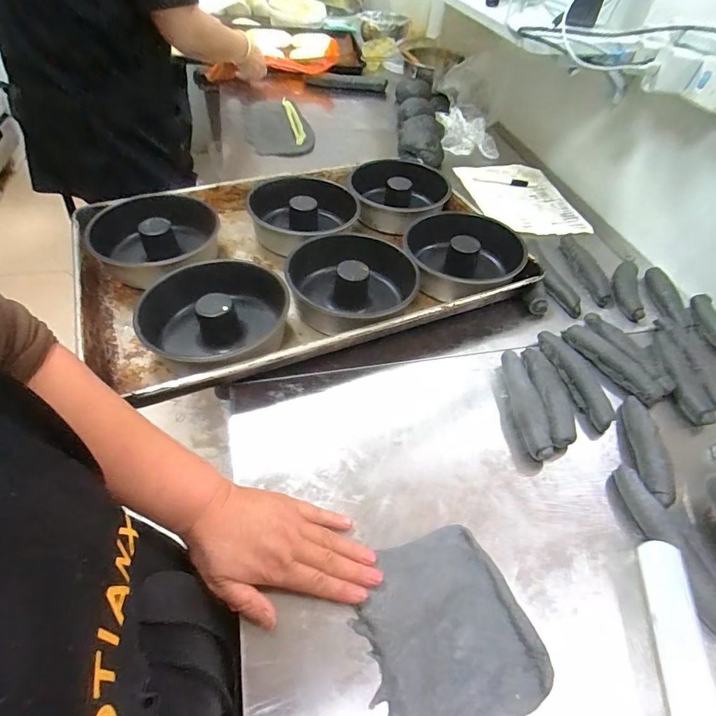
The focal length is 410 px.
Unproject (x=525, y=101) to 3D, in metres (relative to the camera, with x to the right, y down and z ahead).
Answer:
(0.407, -0.622, 1.007)

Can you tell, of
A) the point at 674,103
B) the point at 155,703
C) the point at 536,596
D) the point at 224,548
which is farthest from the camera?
the point at 674,103

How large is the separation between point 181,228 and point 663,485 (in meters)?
0.728

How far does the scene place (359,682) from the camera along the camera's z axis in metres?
0.318

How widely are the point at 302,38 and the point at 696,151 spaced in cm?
117.2

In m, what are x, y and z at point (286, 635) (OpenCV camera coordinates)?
(-0.057, 0.223, 0.333)

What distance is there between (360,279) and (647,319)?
0.426m

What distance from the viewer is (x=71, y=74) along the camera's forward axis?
72.2cm

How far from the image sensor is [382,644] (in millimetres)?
332

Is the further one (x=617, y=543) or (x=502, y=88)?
(x=502, y=88)

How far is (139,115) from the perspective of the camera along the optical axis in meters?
0.822

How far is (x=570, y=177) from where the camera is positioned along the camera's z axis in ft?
3.215

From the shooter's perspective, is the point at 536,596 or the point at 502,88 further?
the point at 502,88

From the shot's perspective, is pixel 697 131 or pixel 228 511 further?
pixel 697 131

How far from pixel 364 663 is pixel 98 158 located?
94.5 cm

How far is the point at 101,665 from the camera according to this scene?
0.172 metres

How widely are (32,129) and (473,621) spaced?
3.541 ft

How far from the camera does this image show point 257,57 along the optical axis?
3.320 ft

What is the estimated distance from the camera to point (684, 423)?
1.654 ft

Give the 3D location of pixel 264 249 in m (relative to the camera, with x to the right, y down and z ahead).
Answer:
(-0.146, -0.171, 0.651)

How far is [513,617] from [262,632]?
0.207 meters

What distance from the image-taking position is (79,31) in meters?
0.688

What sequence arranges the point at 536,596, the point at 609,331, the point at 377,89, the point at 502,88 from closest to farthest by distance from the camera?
1. the point at 536,596
2. the point at 609,331
3. the point at 502,88
4. the point at 377,89
